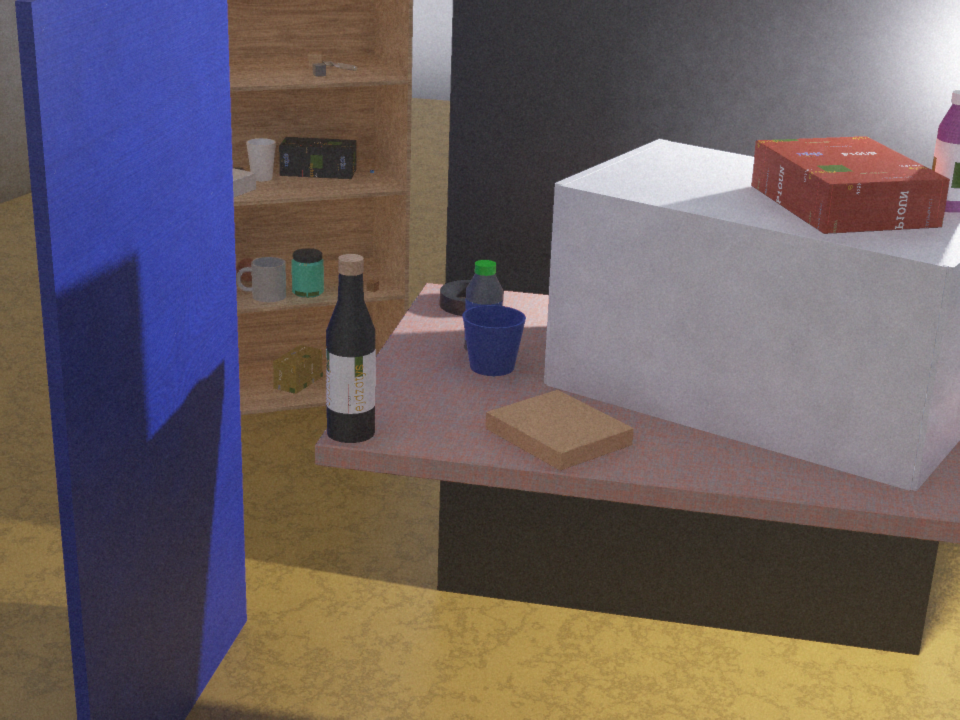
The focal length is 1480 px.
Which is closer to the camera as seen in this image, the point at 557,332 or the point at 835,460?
the point at 835,460

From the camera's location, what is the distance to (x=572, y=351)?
197.4 centimetres

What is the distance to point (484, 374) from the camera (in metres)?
2.038

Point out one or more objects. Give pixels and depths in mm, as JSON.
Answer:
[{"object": "box", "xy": [559, 429], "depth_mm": 1831}, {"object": "cup", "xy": [493, 338], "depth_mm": 2004}]

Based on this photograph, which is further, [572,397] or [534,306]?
[534,306]

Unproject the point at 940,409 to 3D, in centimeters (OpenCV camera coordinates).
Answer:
(54.9, 5.9, 176.7)

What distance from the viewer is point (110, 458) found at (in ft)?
6.633

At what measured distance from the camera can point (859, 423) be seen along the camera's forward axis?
1774 mm

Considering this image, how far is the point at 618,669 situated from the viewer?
102.55 inches

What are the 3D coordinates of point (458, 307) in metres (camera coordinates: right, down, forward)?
(-0.032, -0.079, 2.240)

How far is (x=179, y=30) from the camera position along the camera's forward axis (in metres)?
2.100

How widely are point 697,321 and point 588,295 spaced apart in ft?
0.513

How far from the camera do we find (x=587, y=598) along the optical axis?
2.766 m

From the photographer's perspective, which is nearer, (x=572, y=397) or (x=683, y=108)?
(x=572, y=397)

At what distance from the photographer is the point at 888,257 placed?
1.690 m

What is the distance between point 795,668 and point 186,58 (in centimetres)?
147.2

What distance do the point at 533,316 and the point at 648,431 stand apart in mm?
415

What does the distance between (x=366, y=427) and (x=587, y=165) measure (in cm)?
80.6
